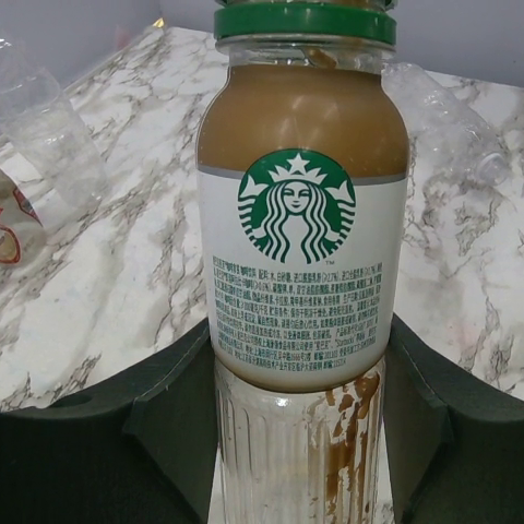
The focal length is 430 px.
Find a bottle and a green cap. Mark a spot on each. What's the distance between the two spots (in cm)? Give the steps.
Bottle: pixel (34, 114), depth ≈ 38.7 cm
Green cap: pixel (240, 19), depth ≈ 8.7 cm
Difference across the image ≈ 26.3 cm
Depth difference = 38.7 - 8.7 = 30.0 cm
Distance = sqrt(difference across the image^2 + depth difference^2) = sqrt(26.3^2 + 30.0^2) = 39.9 cm
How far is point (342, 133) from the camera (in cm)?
8.9
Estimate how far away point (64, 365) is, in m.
0.36
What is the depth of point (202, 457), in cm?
11.1
